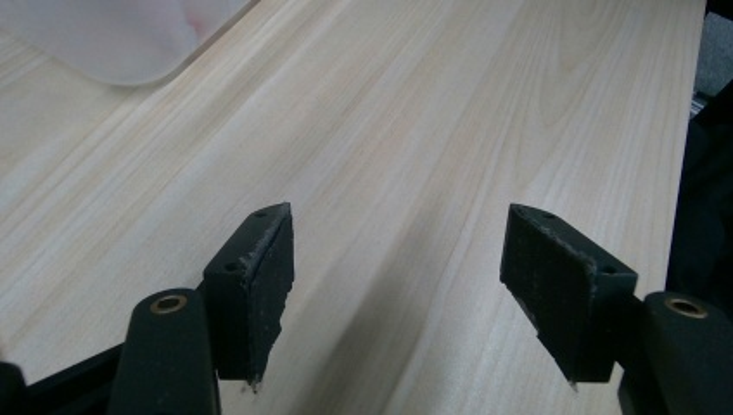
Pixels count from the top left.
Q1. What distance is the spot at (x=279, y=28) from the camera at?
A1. 18 centimetres

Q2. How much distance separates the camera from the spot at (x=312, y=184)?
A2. 15 centimetres

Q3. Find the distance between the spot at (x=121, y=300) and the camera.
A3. 12 centimetres

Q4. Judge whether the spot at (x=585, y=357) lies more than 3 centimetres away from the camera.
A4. Yes

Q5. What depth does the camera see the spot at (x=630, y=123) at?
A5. 19 centimetres

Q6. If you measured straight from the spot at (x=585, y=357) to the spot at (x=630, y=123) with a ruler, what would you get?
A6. 17 centimetres

